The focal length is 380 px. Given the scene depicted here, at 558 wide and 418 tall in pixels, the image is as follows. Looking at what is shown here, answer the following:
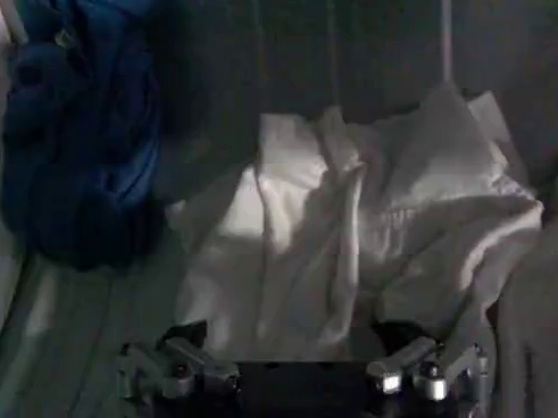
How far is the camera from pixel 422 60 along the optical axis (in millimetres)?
262

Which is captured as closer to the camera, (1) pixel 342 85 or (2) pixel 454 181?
(2) pixel 454 181

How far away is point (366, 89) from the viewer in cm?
27.3

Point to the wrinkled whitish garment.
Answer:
(360, 227)

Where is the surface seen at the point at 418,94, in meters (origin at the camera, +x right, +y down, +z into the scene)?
(0.097, -0.079, 0.262)

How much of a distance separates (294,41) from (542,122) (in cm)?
17.8

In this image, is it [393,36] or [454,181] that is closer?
[454,181]

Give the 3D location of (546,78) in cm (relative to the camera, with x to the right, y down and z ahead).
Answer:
(16.7, -8.1, 23.9)

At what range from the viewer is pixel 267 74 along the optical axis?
298 millimetres

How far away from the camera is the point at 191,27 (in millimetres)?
320

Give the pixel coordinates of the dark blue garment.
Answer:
(77, 136)

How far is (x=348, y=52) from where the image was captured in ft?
0.912

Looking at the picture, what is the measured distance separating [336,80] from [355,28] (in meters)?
0.039

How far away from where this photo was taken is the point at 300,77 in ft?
0.950

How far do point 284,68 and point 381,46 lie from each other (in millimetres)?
73

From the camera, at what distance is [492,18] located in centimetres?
24.9

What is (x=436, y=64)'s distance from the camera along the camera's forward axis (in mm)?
259

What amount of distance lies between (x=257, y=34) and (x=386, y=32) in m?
0.101

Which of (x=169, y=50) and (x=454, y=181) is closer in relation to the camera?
(x=454, y=181)
